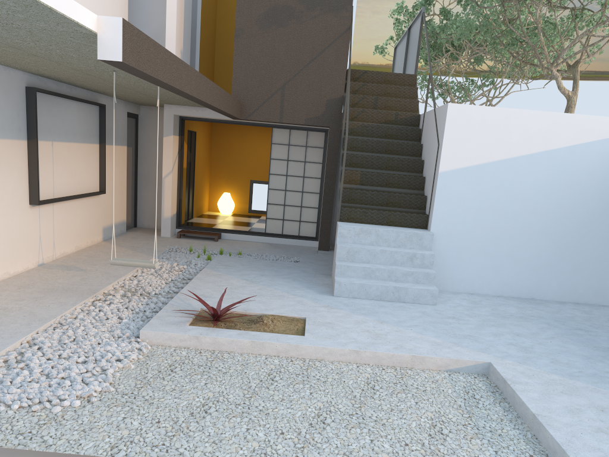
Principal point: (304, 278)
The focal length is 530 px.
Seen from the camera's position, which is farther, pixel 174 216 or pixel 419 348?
pixel 174 216

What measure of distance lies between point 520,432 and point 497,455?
1.29 feet

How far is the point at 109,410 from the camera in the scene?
10.5 ft

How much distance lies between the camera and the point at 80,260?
6.81 m

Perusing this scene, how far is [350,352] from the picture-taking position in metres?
4.30

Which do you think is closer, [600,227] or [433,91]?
[600,227]

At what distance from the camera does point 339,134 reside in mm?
8286

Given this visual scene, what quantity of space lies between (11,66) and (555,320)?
6.26 metres

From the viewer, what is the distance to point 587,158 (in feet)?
20.4

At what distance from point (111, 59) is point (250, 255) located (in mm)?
5030

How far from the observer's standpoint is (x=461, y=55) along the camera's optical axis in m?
14.7

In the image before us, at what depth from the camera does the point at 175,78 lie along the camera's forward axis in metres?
4.52

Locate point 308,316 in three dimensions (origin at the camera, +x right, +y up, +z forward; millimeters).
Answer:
(43, -369, 5080)

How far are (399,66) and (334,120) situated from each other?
316 centimetres

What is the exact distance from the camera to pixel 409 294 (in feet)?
19.3

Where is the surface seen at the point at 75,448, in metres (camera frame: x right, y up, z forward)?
(-1.22, -0.91, 2.80)

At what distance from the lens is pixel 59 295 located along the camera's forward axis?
5.25m

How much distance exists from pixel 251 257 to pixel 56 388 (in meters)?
4.79

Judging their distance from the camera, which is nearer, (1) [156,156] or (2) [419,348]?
(2) [419,348]

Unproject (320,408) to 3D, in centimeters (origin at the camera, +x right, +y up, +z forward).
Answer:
(10, -86, 348)

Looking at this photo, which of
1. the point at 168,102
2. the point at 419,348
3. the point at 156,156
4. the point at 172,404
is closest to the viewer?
the point at 172,404

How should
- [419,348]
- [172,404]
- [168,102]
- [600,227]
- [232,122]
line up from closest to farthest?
[172,404] → [419,348] → [600,227] → [168,102] → [232,122]

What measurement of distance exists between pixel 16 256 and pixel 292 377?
3785mm
